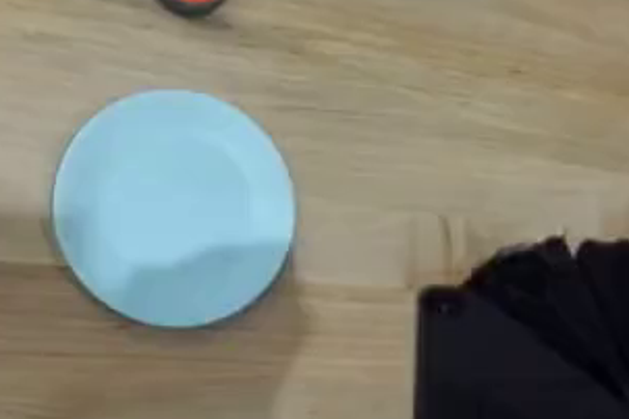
* **width of the blue disc at (171, 181):** 4.5 in.
* **the blue disc at (171, 181) depth value:** 14.4 in.
